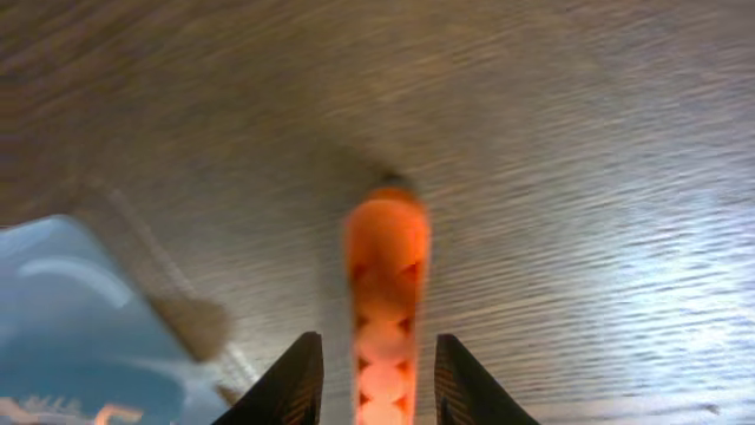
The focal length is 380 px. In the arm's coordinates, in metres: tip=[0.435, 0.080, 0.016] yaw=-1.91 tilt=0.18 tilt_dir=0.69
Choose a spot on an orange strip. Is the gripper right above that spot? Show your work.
Orange strip: at (388, 296)
Spot straight below the gripper: (375, 343)
Error right in the picture: about 0.004 m
Error up in the picture: about 0.014 m
Picture right, in the arm's axes = (cos(yaw), sin(yaw)) = (cos(-1.91), sin(-1.91)) = (-0.333, -0.943)
Picture up, in the arm's axes = (-sin(yaw), cos(yaw)) = (0.943, -0.333)
Move = error right * picture right + error up * picture up = 0.004 * (-0.333, -0.943) + 0.014 * (0.943, -0.333) = (0.012, -0.008) m
Target = tip + move = (0.435, 0.080) + (0.012, -0.008) = (0.447, 0.072) m
Length of the move = sqrt(0.012^2 + (-0.008)^2) = 0.014 m
Lined up (within 0.02 m)? 0.014 < 0.02, so yes
